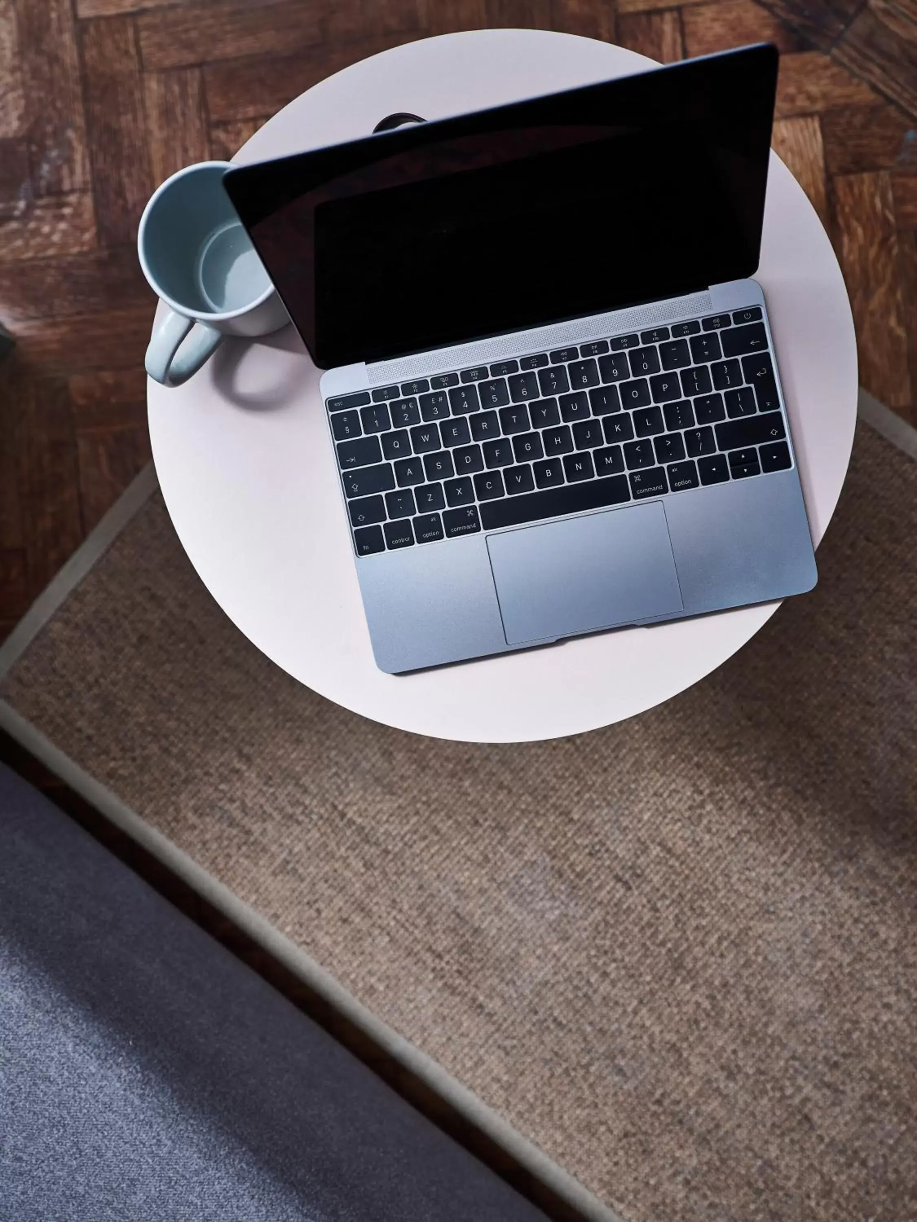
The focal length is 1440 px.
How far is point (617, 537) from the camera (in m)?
0.888
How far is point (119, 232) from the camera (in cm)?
130.7
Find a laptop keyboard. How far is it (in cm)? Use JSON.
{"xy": [561, 430], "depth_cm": 88.9}
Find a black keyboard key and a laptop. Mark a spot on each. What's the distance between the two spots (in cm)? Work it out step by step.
Black keyboard key: at (555, 502), depth ≈ 89.2 cm
Laptop: at (547, 358), depth ≈ 88.6 cm
Difference in the image plane ≈ 8.9 cm
Depth difference = 89.2 − 88.6 = 0.6 cm
Distance = √(difference in the image plane² + depth difference²) = √(8.9² + 0.6²) = 8.9 cm
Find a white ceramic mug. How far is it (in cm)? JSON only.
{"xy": [201, 274], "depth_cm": 91.7}
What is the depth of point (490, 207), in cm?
79.1
